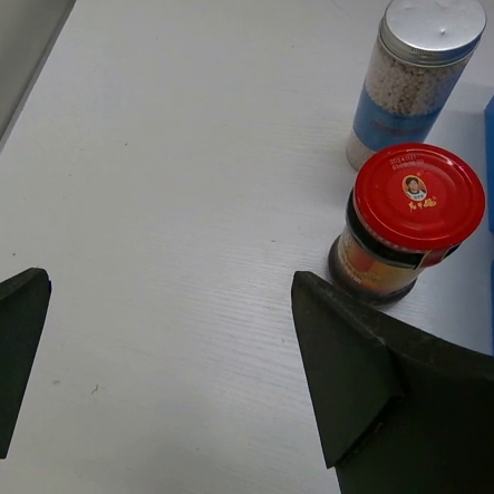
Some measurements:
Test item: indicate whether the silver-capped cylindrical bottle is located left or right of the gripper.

right

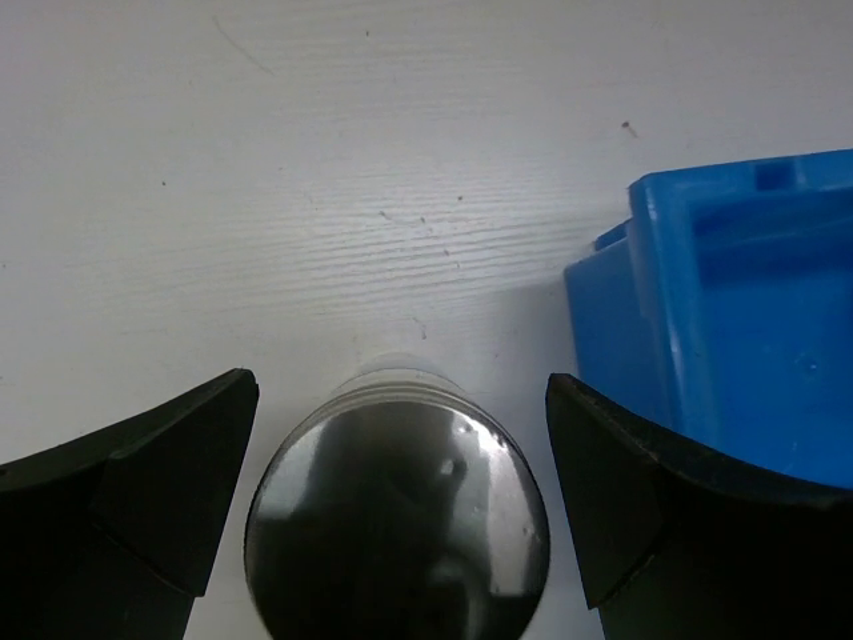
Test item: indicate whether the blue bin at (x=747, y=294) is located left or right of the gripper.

right

